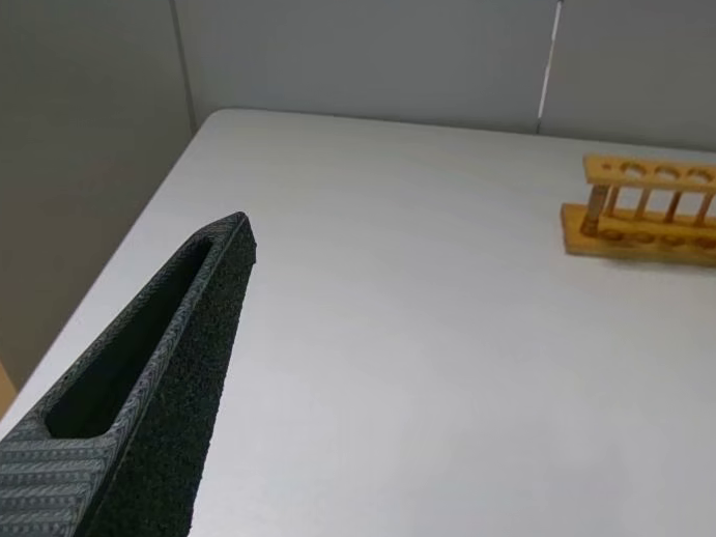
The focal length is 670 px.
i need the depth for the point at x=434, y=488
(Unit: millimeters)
426 mm
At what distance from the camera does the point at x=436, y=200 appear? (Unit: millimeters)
650 mm
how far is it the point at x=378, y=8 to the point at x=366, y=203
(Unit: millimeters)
222 mm
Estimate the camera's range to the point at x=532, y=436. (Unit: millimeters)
449 mm
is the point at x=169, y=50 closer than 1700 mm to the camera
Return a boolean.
True
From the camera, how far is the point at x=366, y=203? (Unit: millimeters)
649 mm
